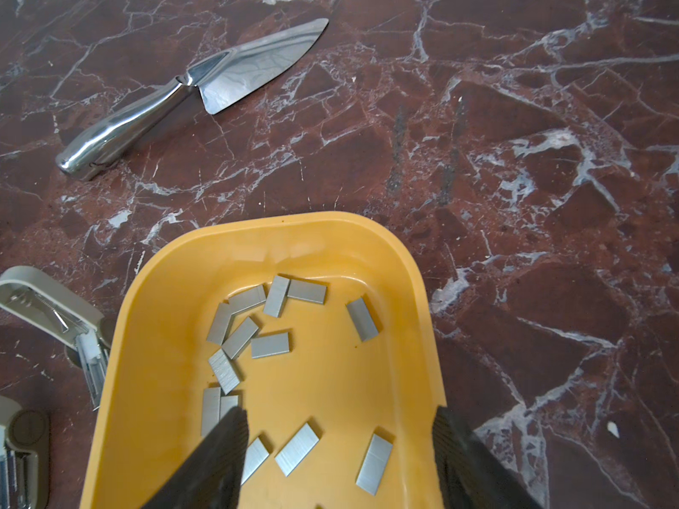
Prompt: How far off is the spot at pixel (113, 130) from the staples at (270, 345)?
Response: approx. 23 cm

Prompt: Report the depth value at the staples at (270, 345).
Response: approx. 20 cm

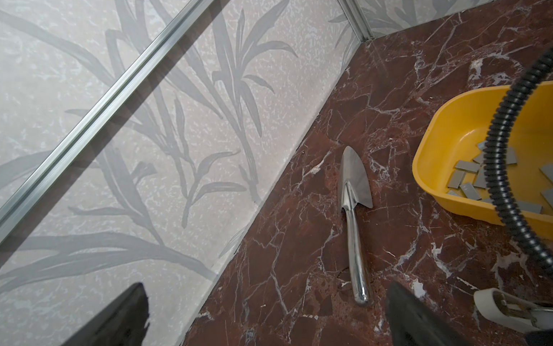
Prompt: How far off is the spot at pixel (522, 182) from the tray at (445, 122)?
Response: approx. 11 cm

Prompt: Report the depth value at the tray at (445, 122).
Response: approx. 36 cm

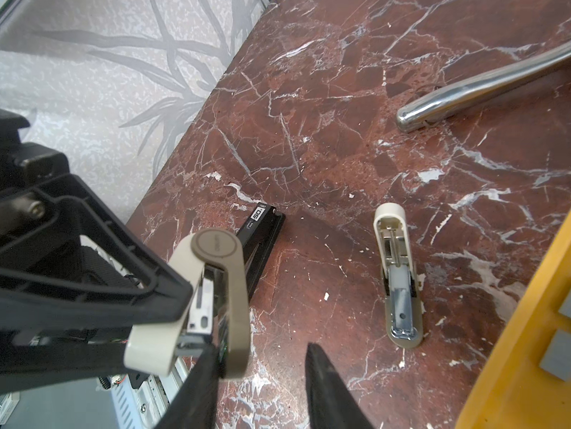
Prompt: How far off is the tan stapler at (219, 260) from the spot at pixel (364, 128)?
Response: approx. 28 cm

Prompt: Report the depth value at the tan stapler at (219, 260).
Response: approx. 11 cm

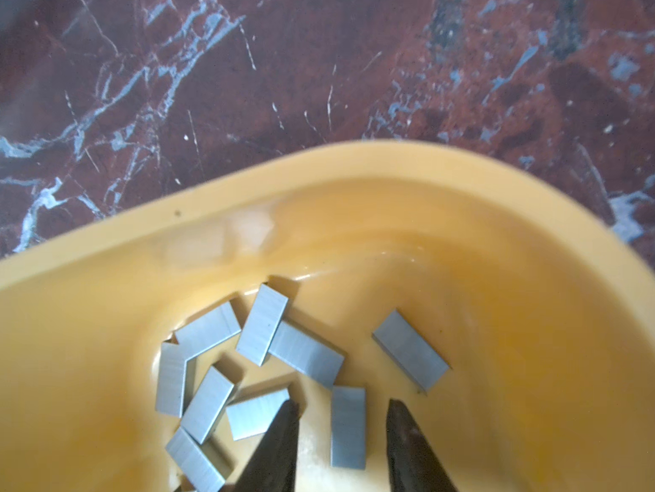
Prompt: How far off is the spot at pixel (213, 100) from the spot at pixel (579, 126)?
Response: approx. 14 cm

Prompt: Report the depth value at the spot at pixel (579, 126).
Response: approx. 10 cm

